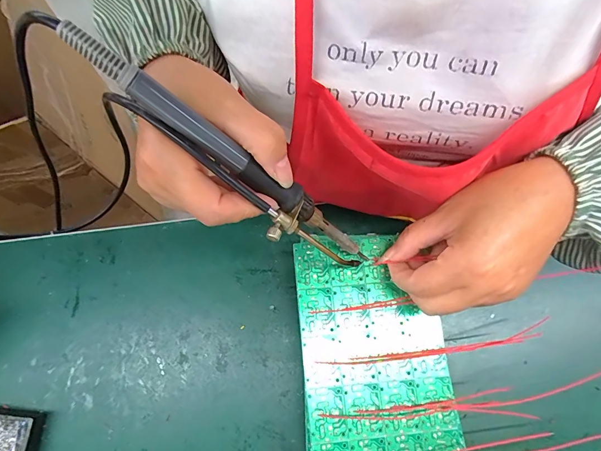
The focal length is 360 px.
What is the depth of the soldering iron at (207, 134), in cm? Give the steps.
Edges: (87, 34), (336, 262)
True size across the line of sight ≈ 19.3 cm
Size in pixels = sqrt((336 - 87)^2 + (262 - 34)^2) = 338 px
Distance = focal length * true size / size in pixels = 360 * 19.3 / 338 = 20.6 cm
